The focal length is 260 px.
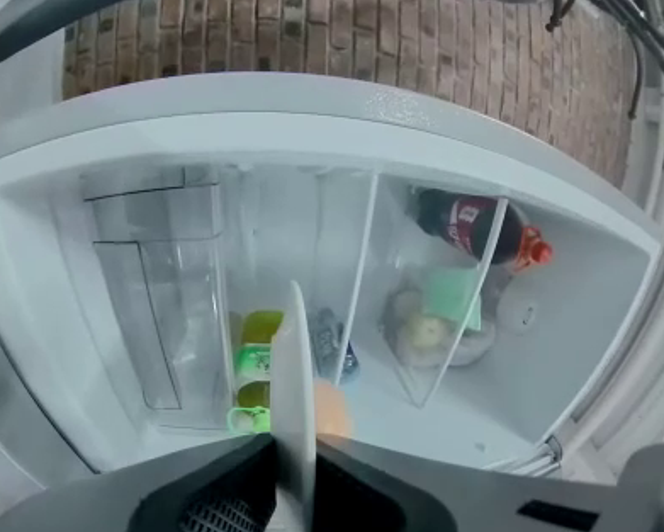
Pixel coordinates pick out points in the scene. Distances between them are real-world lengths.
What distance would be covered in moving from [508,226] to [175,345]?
491 mm

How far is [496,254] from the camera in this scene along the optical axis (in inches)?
14.98

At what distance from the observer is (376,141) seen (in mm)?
138

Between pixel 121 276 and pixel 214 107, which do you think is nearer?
pixel 214 107

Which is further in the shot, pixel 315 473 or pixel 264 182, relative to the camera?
pixel 264 182

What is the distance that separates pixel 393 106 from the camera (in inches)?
5.20

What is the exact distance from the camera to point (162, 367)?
275 mm

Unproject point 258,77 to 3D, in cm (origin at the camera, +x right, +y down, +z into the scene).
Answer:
(-3.2, -9.5, 11.3)

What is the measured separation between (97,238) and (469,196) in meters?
0.519

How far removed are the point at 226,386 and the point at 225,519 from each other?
29.6cm

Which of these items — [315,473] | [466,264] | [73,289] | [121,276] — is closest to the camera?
[315,473]

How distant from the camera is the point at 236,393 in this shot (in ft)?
1.092

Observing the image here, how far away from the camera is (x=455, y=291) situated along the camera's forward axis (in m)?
0.435

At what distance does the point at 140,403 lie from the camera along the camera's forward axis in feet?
0.918

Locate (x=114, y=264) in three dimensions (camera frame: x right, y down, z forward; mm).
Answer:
(-232, -10, 219)

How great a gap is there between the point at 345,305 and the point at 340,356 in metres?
0.308

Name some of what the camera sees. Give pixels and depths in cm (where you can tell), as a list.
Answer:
- plate (294, 386): 9.1 cm
- egg (333, 413)

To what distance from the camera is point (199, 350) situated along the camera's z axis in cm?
28.1
